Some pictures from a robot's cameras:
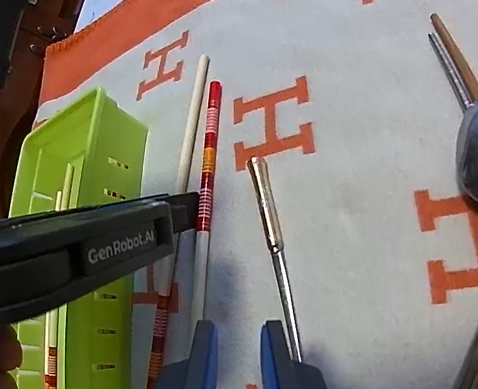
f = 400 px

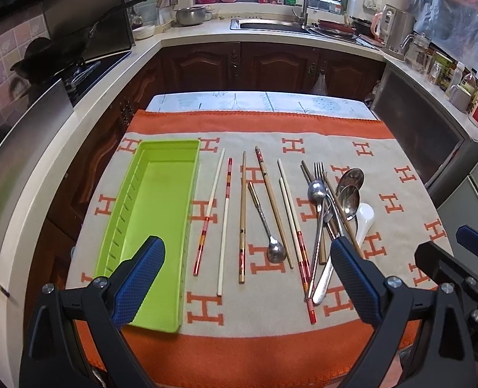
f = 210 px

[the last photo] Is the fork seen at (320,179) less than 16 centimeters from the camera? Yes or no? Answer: No.
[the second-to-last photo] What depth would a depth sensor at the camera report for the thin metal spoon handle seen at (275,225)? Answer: 18.0 centimeters.
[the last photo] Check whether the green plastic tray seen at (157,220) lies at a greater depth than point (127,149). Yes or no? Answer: No.
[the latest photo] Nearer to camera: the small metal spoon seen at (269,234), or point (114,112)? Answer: The small metal spoon seen at (269,234).
